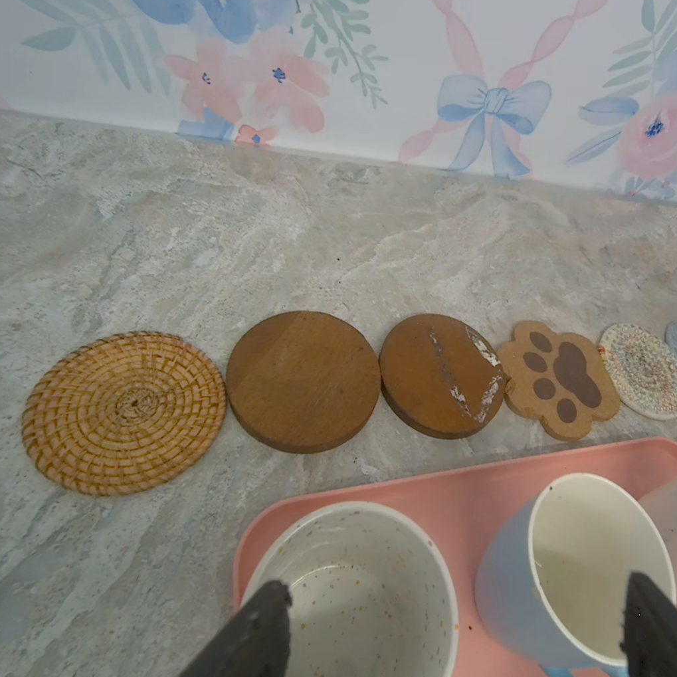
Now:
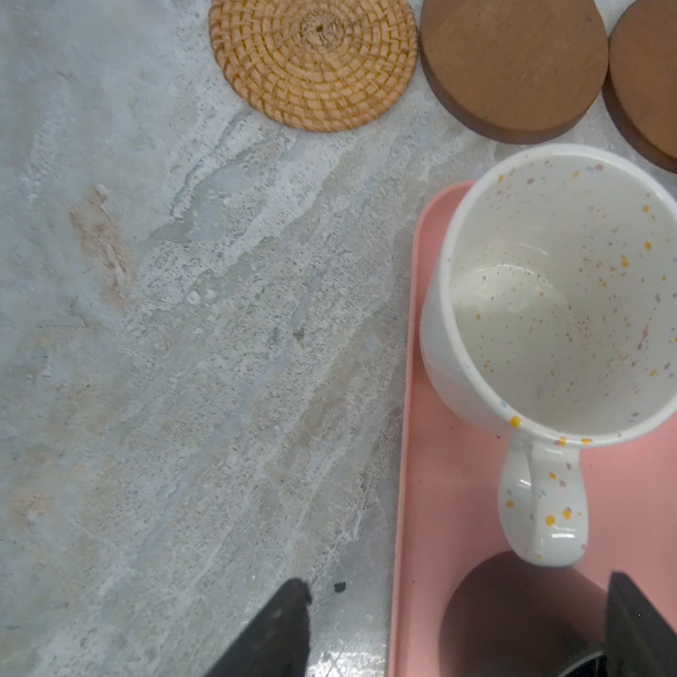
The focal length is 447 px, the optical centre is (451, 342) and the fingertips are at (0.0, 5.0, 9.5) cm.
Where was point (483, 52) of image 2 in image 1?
[282, 391]
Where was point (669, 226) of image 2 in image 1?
[415, 539]
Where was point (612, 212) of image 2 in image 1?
[379, 531]
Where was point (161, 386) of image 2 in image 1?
out of view
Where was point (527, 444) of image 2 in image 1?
out of view
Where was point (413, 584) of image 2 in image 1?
out of view
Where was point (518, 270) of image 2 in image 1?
[333, 568]
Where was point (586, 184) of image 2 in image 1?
[353, 521]
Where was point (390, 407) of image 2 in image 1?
out of view
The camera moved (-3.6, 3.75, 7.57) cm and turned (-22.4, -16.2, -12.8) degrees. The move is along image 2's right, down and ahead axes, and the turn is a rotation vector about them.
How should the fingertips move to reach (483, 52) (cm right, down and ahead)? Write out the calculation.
Same point in image 1: (282, 391)
Lens distortion: small, but non-square pixels can throw off triangulation
Estimated depth ≈ 24.2 cm
Right of the camera ≈ 1.8 cm
Down from the camera ≈ -14.7 cm
From the fingertips = (right, down, depth) - fingertips = (1.8, -14.7, 24.2) - (0.0, 5.0, 9.5) = (1.8, -19.7, 14.7) cm
Between the fingers? no
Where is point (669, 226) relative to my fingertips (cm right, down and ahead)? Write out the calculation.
Same point in image 1: (415, 539)
Lens distortion: small
Without the rotation = (415, 539) rotated by (22.4, 16.2, 12.8) degrees = (520, 356)
Disparity in x = 520 - 669 = -149 px
Pixels from centre = 520 - 451 = 69 px
Depth = (focal length * move right - pixels from centre * move ahead) / disparity = (447 * (-3.6) - 69 * 7.57) / (-149) = (-1609.2 - 522.33) / (-149) = -2131.53 / (-149) = 14.3 cm
Right of the camera ≈ 7.0 cm
Down from the camera ≈ -3.5 cm
From the fingertips = (right, down, depth) - fingertips = (7.0, -3.5, 14.3) - (0.0, 5.0, 9.5) = (7.0, -8.5, 4.8) cm
Between the fingers? no
